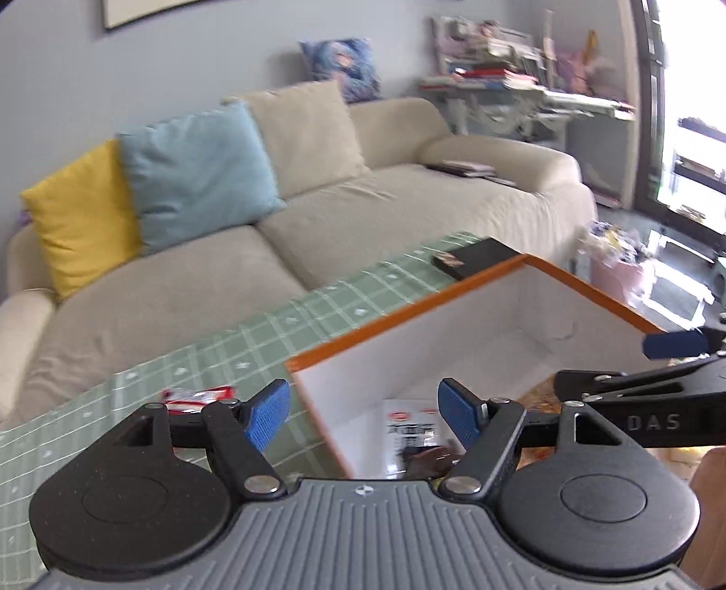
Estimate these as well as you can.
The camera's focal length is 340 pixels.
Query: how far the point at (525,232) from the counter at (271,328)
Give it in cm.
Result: 69.2
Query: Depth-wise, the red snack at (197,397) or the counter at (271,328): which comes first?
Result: red snack
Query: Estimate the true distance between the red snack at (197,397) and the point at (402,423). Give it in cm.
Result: 24.5
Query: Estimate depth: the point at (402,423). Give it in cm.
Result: 32.2
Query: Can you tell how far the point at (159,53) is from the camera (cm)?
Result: 87.8
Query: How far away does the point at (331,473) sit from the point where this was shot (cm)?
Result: 29.6
